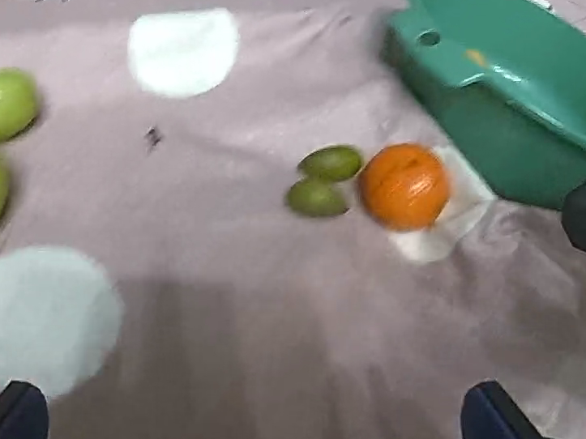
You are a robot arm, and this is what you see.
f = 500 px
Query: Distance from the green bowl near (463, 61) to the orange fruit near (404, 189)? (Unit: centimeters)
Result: 7.5 cm
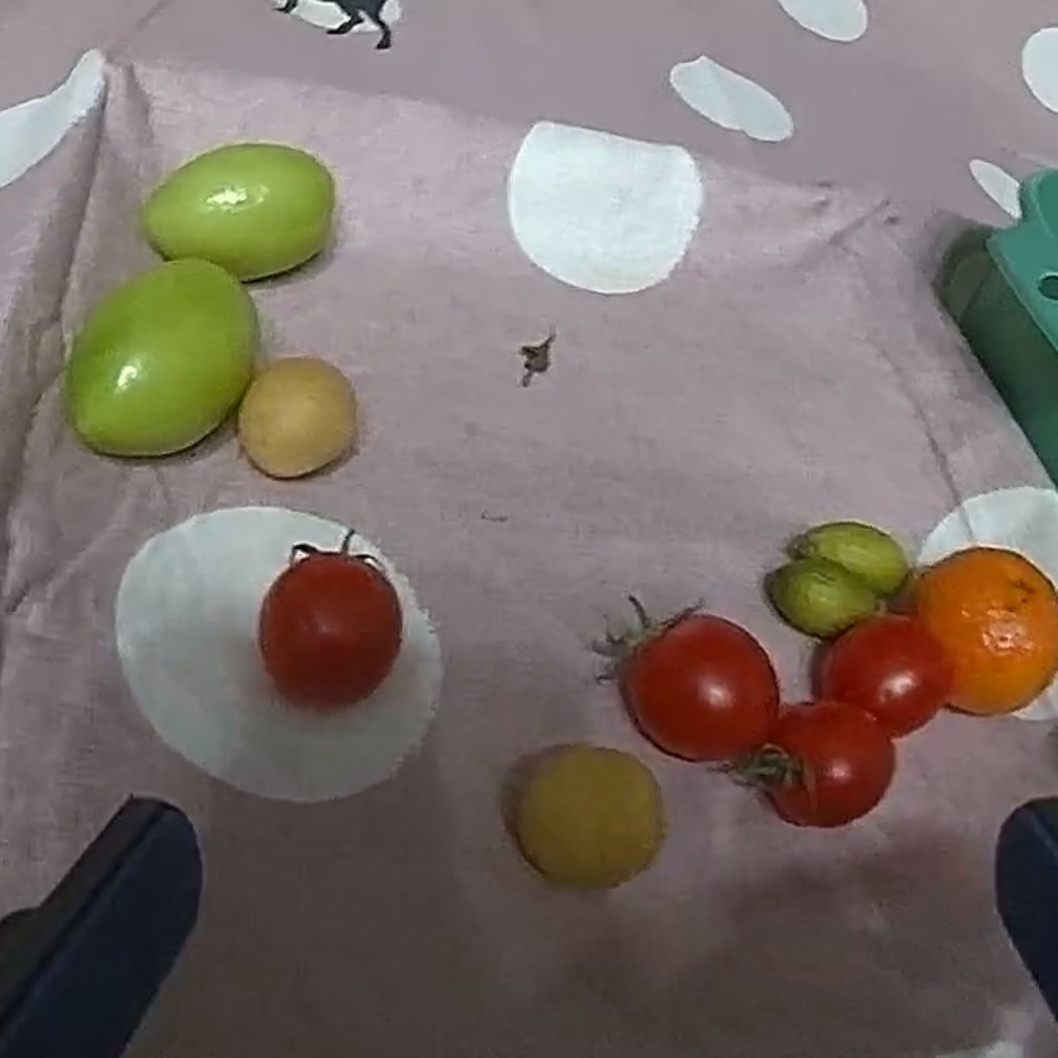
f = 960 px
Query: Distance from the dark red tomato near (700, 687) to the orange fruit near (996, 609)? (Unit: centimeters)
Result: 8.5 cm
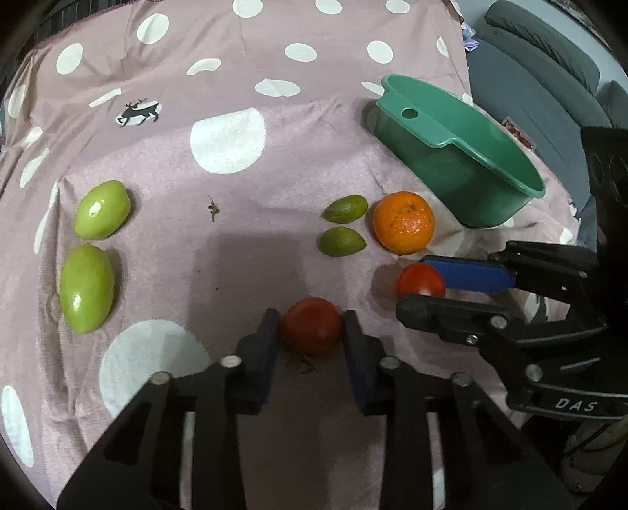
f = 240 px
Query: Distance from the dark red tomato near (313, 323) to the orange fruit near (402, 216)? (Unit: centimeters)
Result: 8.6 cm
